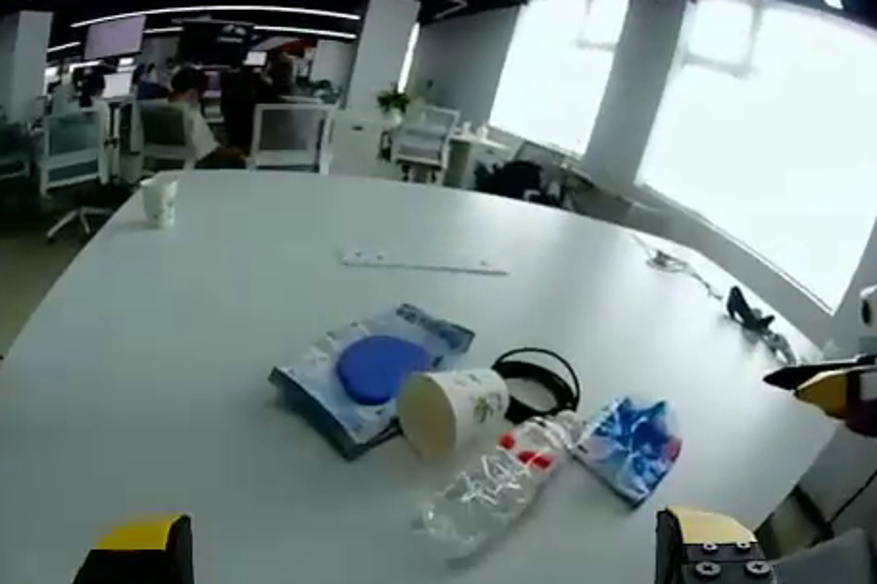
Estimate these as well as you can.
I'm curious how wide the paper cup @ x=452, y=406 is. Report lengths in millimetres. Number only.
90
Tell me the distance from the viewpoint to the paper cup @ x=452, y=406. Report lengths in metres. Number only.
0.302
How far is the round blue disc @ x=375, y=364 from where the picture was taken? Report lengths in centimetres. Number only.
40.4
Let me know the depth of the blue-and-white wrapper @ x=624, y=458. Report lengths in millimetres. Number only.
330
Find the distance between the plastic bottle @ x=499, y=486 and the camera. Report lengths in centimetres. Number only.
26.2
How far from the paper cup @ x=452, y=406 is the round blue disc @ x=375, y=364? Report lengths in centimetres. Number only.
12.5
